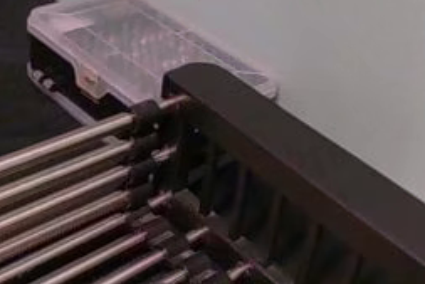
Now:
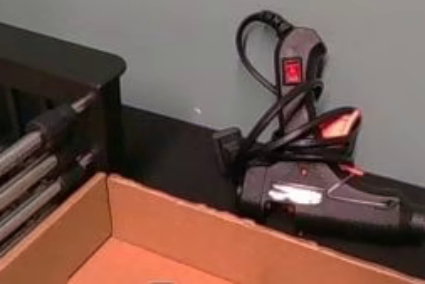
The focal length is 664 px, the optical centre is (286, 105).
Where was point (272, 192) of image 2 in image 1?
out of view
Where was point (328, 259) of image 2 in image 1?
out of view
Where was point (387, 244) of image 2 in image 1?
out of view
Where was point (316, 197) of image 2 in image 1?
out of view
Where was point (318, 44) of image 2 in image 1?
out of view
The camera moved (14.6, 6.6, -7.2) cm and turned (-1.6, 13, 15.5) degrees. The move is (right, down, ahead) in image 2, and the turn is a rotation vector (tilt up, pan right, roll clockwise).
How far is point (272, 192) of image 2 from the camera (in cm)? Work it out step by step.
In image 1: out of view, so can't triangulate
Depth by eye ≈ 35.2 cm
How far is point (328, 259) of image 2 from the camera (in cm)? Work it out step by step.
In image 1: out of view, so can't triangulate
Depth by eye ≈ 29.5 cm
